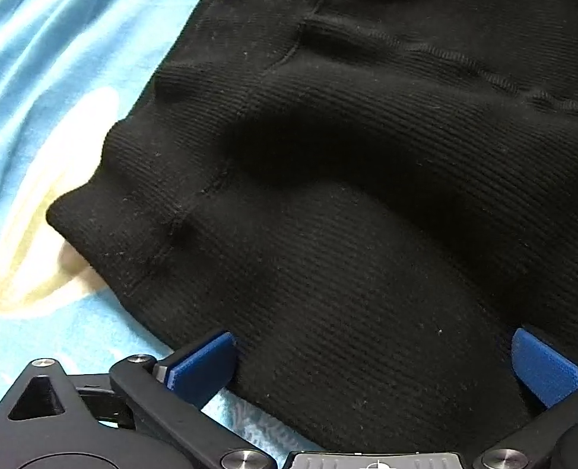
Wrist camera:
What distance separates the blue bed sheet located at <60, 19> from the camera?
25.1 centimeters
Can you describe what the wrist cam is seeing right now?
A black ribbed piece of clothing or fabric fills most of the view, with visible seams and a few specks of lint. It lies on a light blue cloth with a white and yellowish pattern. Two gripper fingers with blue pads reach in from the bottom corners.
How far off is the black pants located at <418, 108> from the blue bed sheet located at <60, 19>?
25.2 centimeters
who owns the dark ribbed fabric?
Can't tell from the photo.
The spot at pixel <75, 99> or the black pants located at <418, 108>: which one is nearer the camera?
the black pants located at <418, 108>
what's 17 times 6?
102
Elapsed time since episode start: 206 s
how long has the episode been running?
206 s
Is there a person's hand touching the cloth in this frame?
No, there's no hand in view.
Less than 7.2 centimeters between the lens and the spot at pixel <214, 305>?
no
